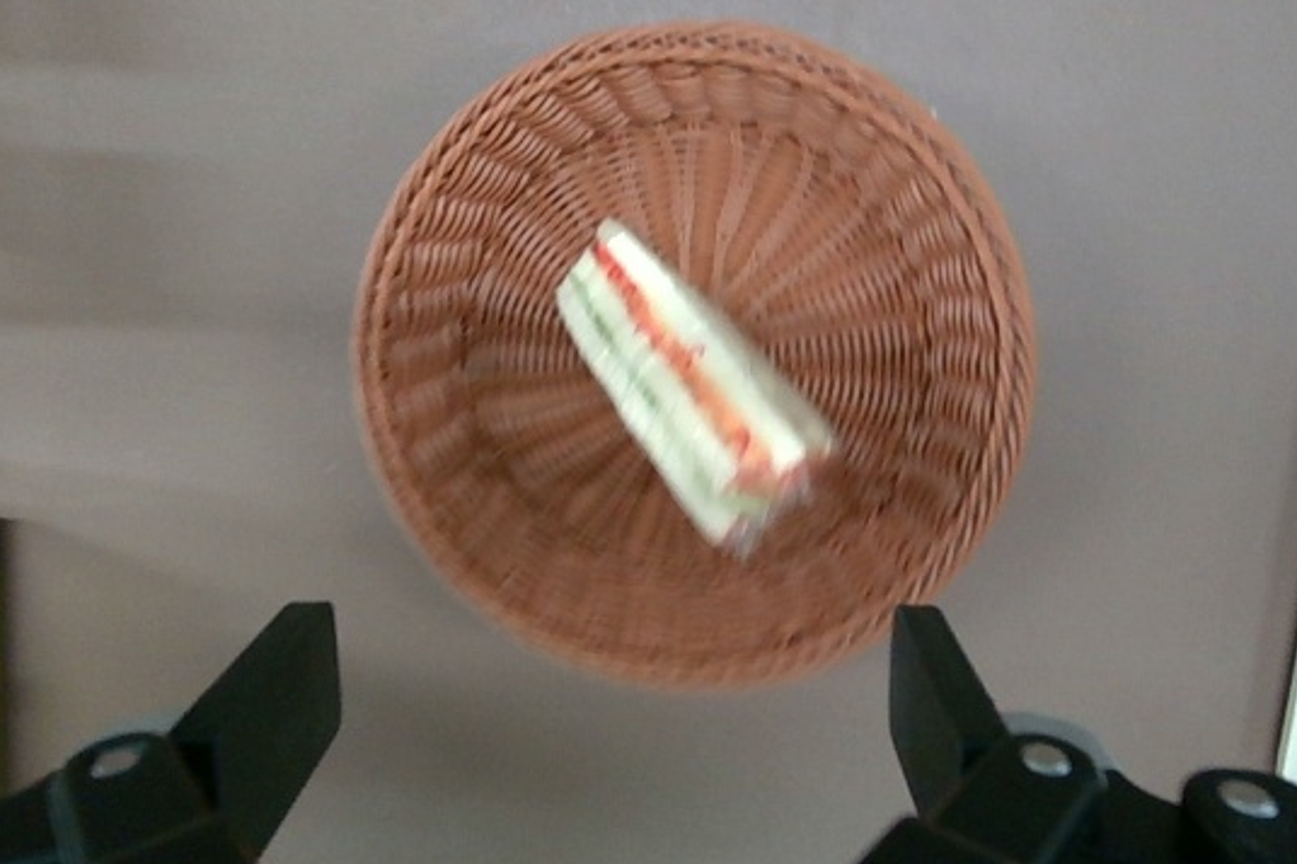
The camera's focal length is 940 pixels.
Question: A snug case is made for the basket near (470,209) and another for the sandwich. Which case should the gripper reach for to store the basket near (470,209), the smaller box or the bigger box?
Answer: the bigger box

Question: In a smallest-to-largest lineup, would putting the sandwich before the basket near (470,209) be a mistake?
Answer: no

